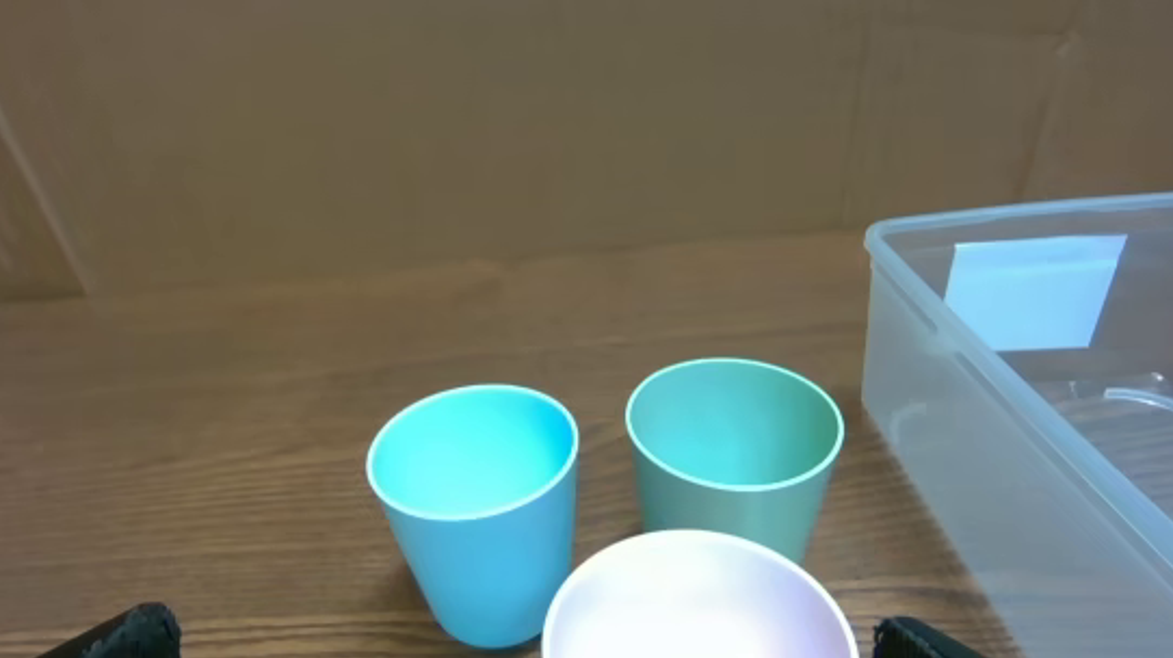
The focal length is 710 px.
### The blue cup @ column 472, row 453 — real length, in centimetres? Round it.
10

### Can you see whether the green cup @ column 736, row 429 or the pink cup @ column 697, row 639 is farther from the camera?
green cup

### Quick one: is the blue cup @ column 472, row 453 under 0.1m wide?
Yes.

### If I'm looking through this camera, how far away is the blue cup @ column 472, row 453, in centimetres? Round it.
29

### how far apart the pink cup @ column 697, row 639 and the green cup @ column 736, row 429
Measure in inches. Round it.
4

